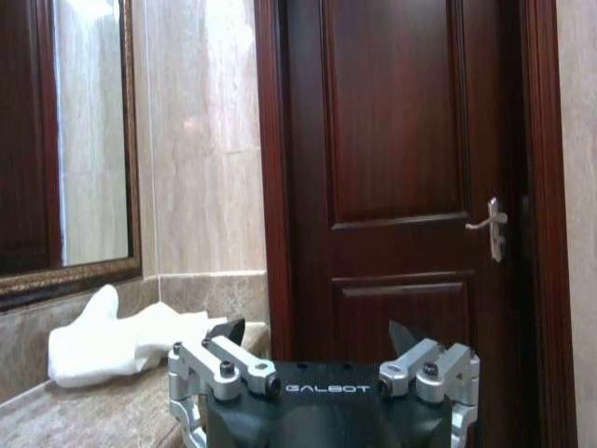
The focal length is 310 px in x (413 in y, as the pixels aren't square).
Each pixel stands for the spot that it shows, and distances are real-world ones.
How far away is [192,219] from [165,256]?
12.5 centimetres

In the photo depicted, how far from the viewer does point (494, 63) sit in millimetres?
888

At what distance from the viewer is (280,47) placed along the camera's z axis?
94.2 centimetres

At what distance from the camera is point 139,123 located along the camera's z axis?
970mm

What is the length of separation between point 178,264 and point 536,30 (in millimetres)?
1127

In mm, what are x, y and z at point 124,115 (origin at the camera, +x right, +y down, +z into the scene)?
(-534, -254, 921)

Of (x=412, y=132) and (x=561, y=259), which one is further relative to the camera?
(x=412, y=132)

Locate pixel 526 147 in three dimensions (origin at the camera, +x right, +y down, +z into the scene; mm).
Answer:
(621, -163, 829)

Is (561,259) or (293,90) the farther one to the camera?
(293,90)

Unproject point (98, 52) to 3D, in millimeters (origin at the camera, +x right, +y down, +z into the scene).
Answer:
(-694, -448, 1043)

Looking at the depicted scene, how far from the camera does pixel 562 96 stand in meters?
0.774

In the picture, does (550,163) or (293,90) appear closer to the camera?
(550,163)

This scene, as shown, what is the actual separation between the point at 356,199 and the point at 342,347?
356mm

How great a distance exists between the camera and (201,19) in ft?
3.159

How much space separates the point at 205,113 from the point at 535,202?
3.142 ft

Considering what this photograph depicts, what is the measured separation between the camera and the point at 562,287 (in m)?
0.758

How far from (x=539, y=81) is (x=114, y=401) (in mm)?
1097

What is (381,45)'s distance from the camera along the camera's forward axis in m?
0.953

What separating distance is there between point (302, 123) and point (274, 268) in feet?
1.215

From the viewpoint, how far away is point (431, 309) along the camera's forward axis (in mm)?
919

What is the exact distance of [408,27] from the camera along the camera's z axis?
0.938 metres
